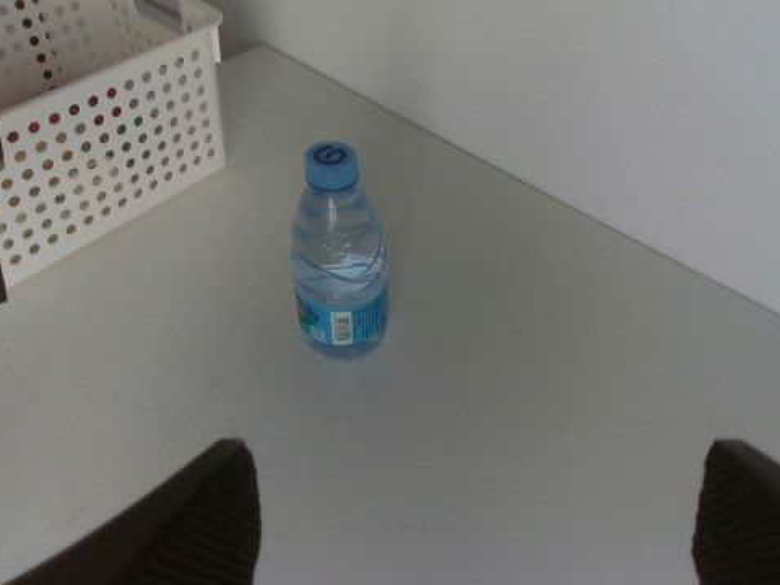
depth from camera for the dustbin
about 0.513 m

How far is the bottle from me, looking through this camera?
about 0.463 m

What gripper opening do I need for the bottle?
about 0.062 m

